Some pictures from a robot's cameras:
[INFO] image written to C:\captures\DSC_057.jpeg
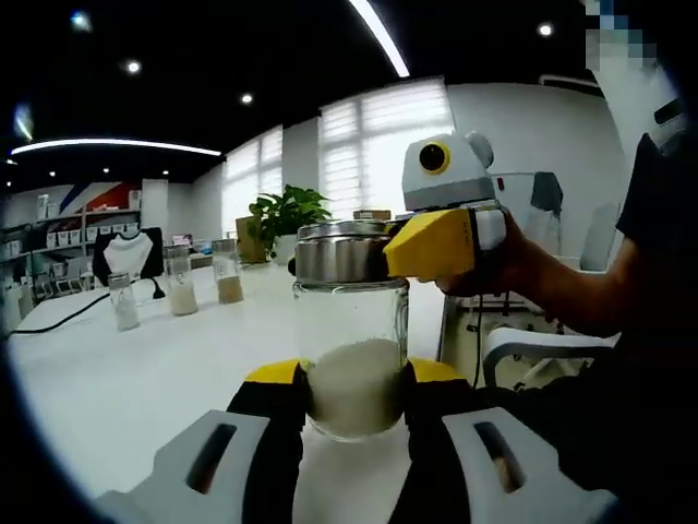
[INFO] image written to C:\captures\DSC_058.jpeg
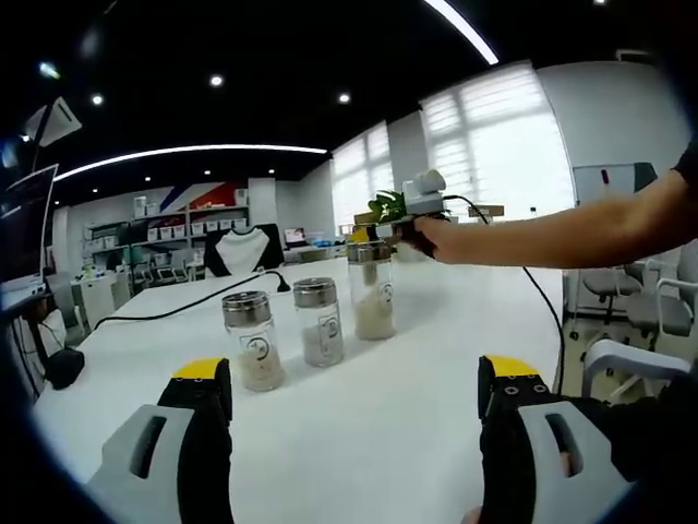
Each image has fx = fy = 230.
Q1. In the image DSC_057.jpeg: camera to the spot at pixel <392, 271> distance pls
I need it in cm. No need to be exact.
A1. 6 cm

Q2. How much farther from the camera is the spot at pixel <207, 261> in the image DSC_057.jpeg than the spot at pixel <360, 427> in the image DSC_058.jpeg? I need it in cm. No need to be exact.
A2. 240 cm

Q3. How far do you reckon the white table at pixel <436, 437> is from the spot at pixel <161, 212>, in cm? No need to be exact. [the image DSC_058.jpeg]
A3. 558 cm

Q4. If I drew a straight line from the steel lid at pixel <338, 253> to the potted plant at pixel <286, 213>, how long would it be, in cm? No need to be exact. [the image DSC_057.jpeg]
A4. 93 cm

